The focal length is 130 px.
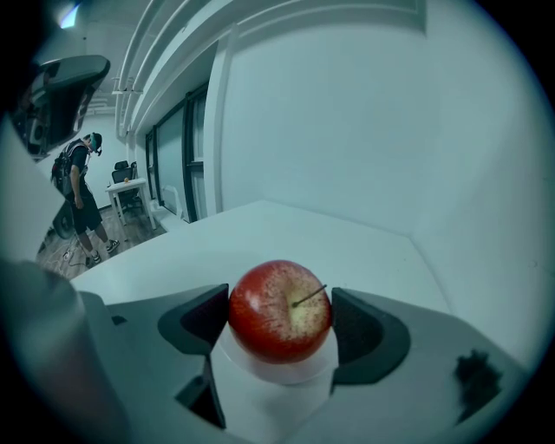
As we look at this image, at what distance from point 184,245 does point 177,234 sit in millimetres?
58

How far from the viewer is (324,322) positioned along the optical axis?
66 millimetres

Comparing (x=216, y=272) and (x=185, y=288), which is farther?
(x=216, y=272)

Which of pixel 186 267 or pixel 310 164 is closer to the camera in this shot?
pixel 186 267

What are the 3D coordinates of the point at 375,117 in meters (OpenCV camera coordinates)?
(0.300, -0.327, 0.290)

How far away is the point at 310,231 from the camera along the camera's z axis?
337 mm

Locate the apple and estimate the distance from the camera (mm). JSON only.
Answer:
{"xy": [278, 310], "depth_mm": 61}

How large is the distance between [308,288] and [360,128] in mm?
486

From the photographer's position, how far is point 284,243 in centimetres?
28.4

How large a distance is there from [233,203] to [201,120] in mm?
1218

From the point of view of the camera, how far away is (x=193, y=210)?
1550mm

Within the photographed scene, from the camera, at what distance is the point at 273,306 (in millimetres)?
62

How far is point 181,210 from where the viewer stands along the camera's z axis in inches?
72.18

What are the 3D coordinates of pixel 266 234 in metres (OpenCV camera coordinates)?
(-0.030, 0.031, 0.311)

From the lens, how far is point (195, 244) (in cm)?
24.3

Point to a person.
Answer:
(80,195)

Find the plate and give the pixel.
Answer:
[277,374]

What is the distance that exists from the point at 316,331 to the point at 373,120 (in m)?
0.526

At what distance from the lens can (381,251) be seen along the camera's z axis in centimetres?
27.4

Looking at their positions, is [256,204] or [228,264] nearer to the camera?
[228,264]
